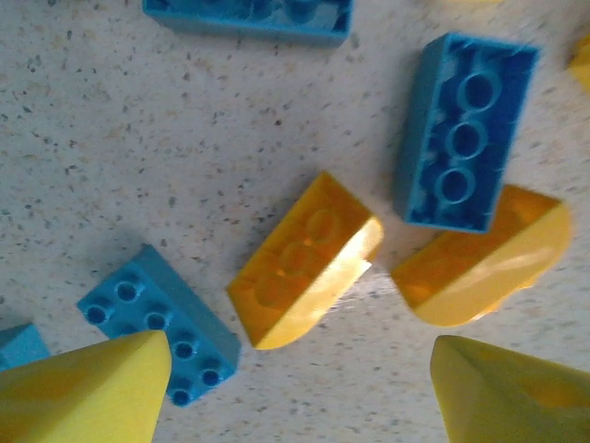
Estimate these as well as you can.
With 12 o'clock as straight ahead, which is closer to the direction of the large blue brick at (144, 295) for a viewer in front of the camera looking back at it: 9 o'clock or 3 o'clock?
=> 3 o'clock
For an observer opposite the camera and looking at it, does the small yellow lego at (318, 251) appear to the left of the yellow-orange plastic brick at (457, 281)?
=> no
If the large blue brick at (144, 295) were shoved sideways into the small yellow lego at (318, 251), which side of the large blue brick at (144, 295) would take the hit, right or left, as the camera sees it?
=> right
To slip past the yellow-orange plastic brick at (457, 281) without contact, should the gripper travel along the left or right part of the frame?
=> left
